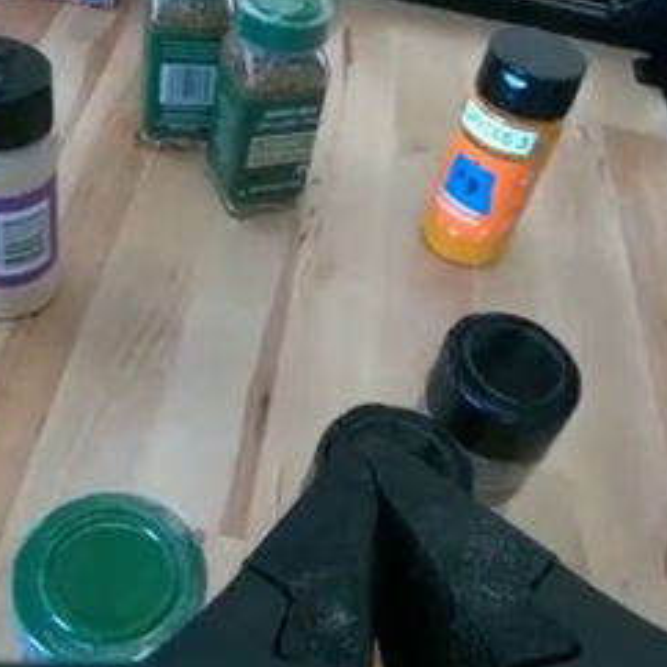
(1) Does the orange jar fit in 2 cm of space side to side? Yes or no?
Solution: no
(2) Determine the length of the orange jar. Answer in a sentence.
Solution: It's 11.5 cm long.
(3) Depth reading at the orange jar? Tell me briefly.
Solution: Somewhere near 39.1 cm.
